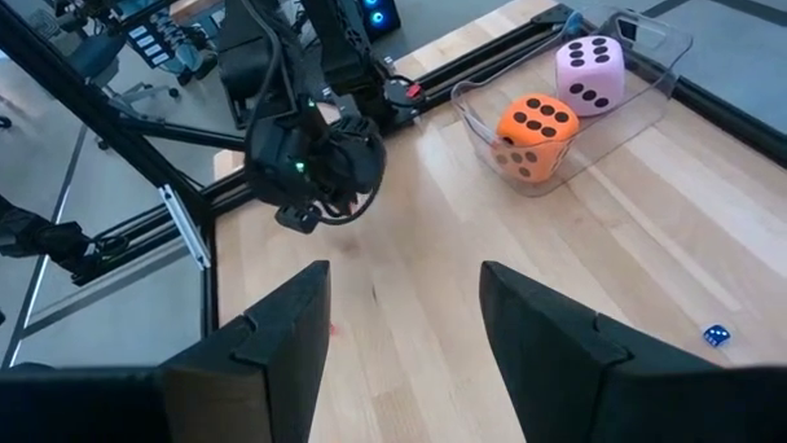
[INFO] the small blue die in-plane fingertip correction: 0.309 m to the right, then 0.189 m down
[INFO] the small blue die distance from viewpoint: 0.384 m
